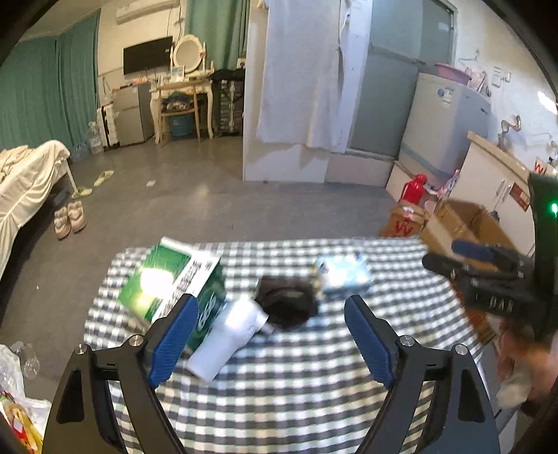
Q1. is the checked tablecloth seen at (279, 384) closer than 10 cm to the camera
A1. no

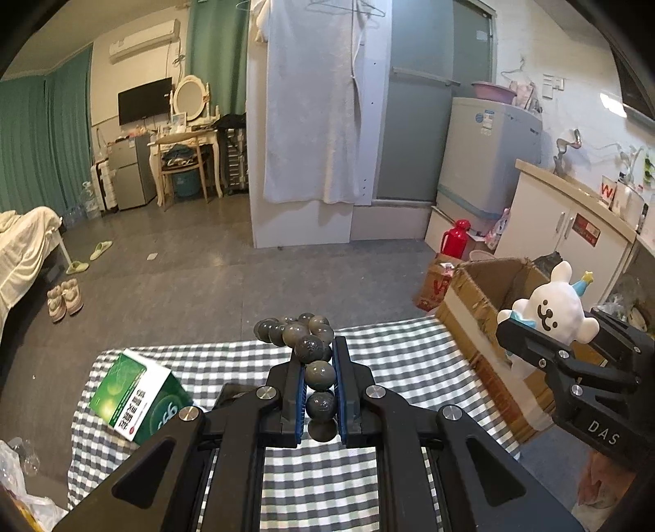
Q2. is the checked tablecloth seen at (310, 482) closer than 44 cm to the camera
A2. yes

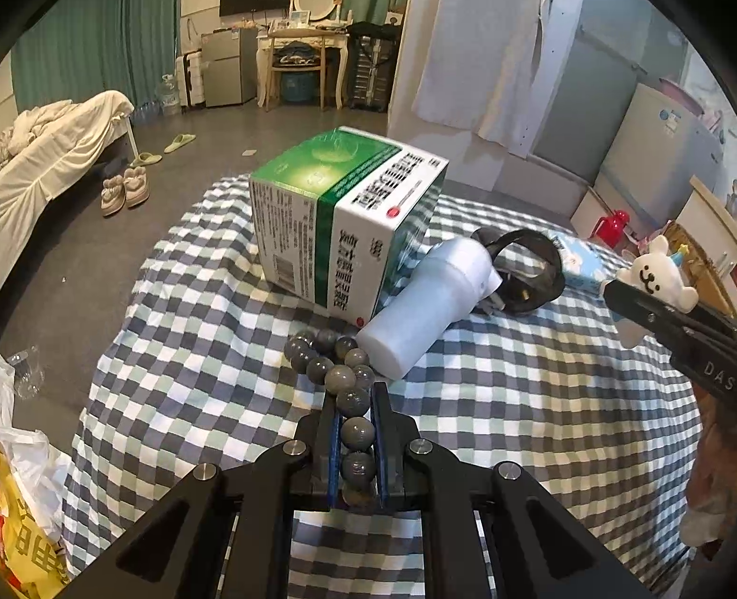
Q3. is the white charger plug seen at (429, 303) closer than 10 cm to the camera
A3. no

